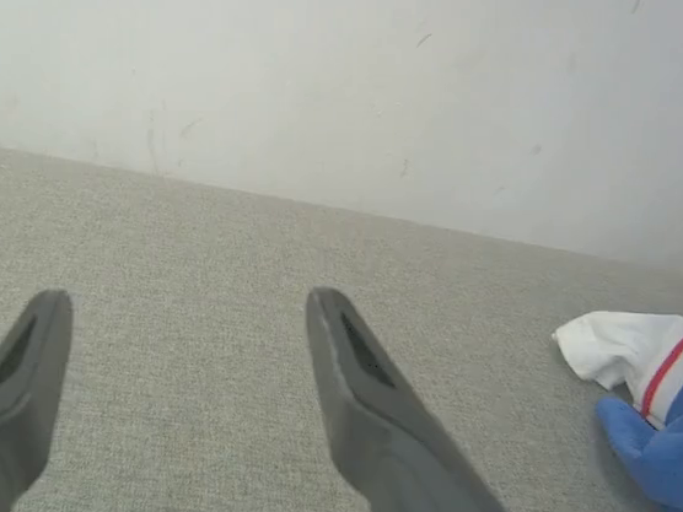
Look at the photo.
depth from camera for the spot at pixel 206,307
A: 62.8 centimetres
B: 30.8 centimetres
B
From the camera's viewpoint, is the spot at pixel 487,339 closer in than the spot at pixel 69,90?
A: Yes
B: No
A
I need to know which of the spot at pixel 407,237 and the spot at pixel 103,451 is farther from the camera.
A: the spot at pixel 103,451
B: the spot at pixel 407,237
B
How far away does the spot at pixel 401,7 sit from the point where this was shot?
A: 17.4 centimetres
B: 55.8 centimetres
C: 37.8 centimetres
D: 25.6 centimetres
B
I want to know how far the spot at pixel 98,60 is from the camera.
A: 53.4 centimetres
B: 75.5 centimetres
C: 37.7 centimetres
A
